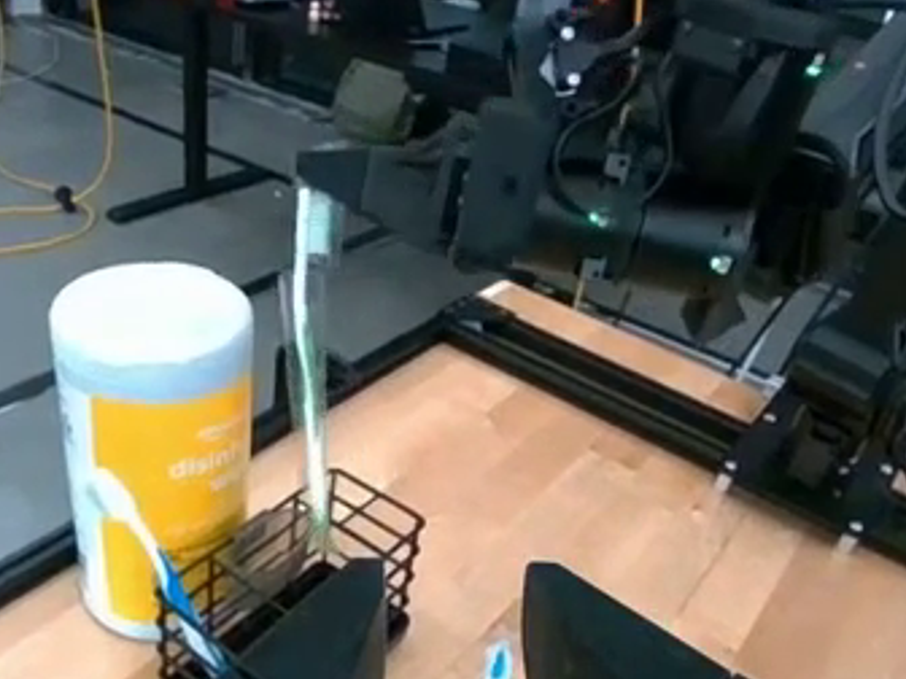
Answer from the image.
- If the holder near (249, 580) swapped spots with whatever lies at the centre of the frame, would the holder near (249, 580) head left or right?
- right
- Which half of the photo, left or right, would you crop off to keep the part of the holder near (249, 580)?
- right
